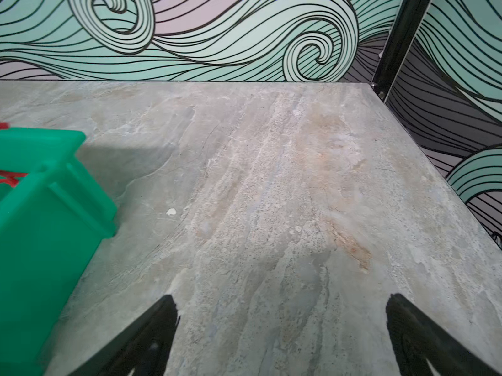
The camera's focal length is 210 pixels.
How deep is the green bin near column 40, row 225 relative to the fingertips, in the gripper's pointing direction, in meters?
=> 0.039 m
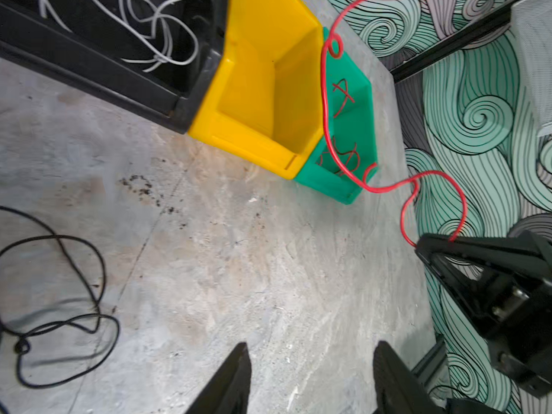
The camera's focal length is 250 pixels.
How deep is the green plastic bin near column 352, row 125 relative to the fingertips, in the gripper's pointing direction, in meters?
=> 0.344 m
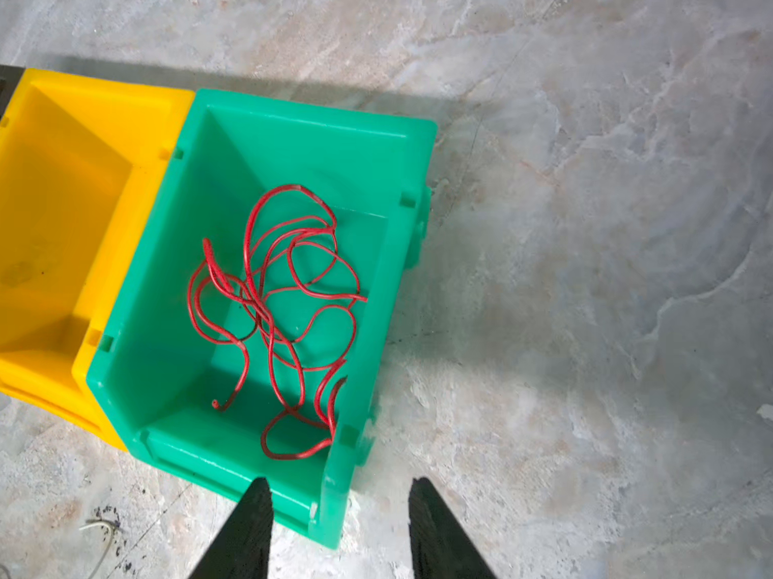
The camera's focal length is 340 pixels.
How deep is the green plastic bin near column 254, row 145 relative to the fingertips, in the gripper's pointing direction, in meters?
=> 0.139 m
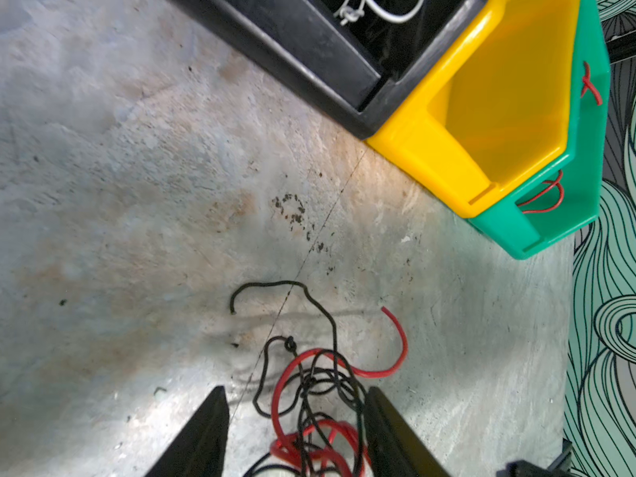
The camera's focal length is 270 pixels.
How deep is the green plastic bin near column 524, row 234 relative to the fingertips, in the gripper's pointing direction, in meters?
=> 0.155 m
